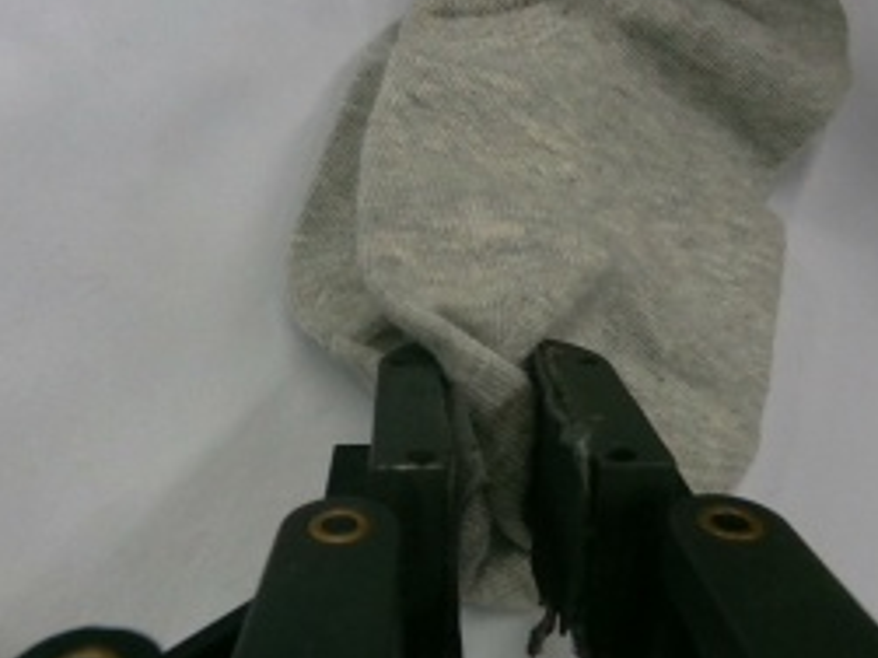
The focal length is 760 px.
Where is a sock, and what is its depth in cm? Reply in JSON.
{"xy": [596, 155], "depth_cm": 13.7}
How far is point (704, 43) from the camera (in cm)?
15.2
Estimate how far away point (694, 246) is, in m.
0.135
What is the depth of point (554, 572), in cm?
8.2
